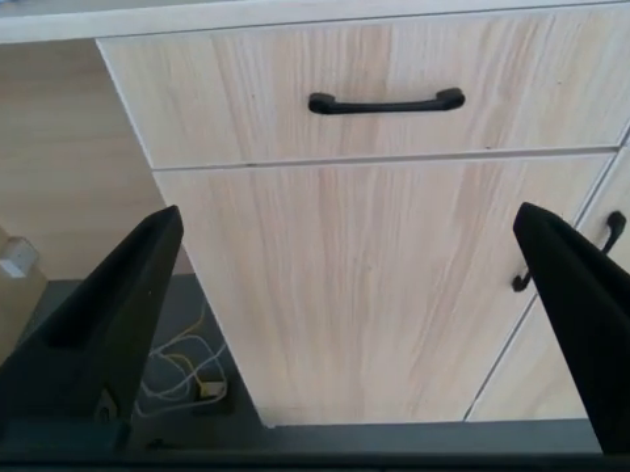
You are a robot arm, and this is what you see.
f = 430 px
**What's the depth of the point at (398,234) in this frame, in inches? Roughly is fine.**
Roughly 17 inches from the viewpoint.

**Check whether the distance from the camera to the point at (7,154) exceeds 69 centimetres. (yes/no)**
yes

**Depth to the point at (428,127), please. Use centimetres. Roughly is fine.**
Maybe 34 centimetres.

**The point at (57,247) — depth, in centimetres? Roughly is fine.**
Somewhere near 111 centimetres.

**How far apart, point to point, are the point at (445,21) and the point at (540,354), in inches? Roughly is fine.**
It's about 21 inches.

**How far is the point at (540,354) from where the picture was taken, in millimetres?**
About 630 millimetres.

